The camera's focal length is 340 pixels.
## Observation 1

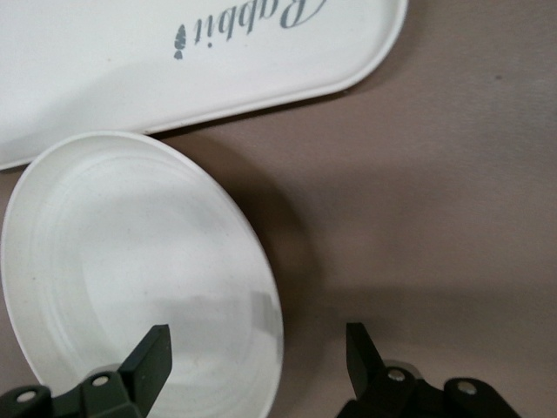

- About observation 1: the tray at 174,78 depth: 17.3 cm.
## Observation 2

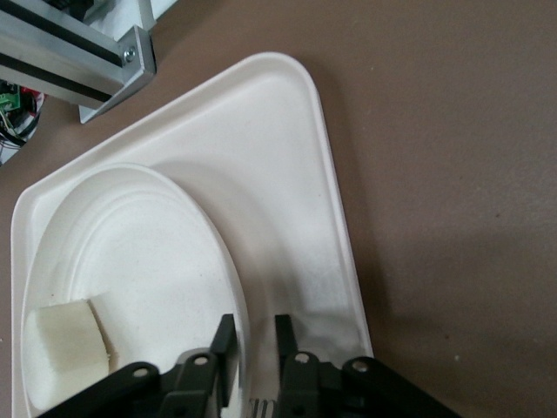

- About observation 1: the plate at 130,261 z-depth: 21.1 cm.
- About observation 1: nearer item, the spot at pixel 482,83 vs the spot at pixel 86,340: The spot at pixel 482,83.
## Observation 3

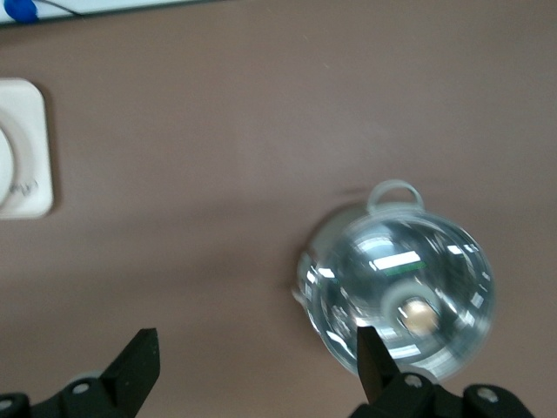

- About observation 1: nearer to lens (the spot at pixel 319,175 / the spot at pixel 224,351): The spot at pixel 319,175.
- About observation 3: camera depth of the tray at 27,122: 55.8 cm.
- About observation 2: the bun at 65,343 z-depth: 21.0 cm.
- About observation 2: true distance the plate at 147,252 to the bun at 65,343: 7.6 cm.
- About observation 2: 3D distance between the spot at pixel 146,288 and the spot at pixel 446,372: 17.3 cm.
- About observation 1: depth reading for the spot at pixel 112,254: 21.5 cm.
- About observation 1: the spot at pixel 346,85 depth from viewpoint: 14.4 cm.
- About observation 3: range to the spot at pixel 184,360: 59.4 cm.
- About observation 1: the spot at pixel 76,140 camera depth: 17.6 cm.
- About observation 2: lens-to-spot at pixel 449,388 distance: 13.0 cm.
